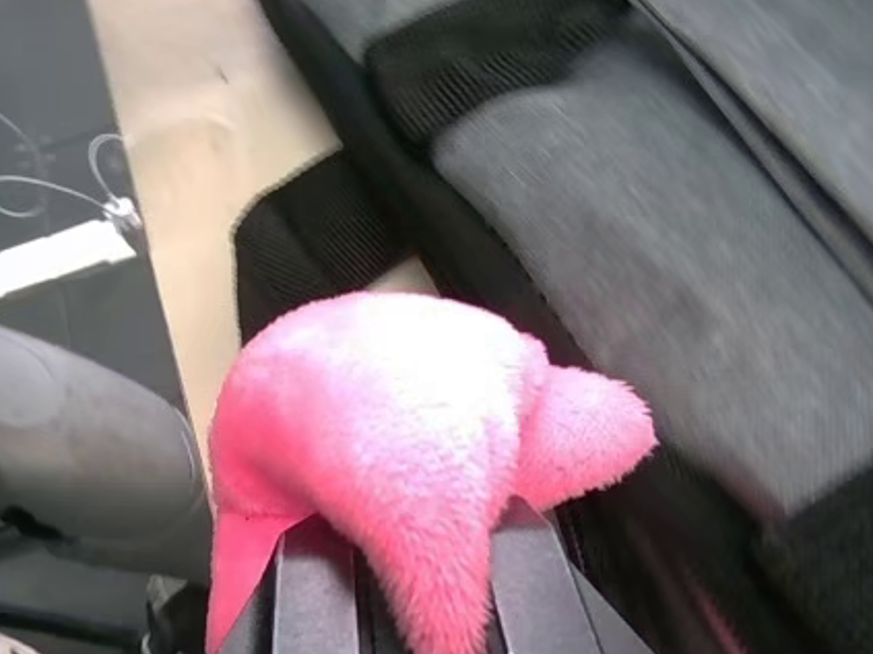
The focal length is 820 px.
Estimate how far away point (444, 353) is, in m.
0.09
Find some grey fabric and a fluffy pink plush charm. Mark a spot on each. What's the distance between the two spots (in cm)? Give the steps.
Grey fabric: at (665, 250), depth ≈ 14.3 cm
Fluffy pink plush charm: at (391, 415), depth ≈ 7.6 cm
Difference in the image plane ≈ 6.3 cm
Depth difference = 14.3 - 7.6 = 6.7 cm
Distance = sqrt(difference in the image plane^2 + depth difference^2) = sqrt(6.3^2 + 6.7^2) = 9.2 cm
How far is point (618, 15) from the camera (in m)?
0.18
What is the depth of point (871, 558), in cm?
11.0
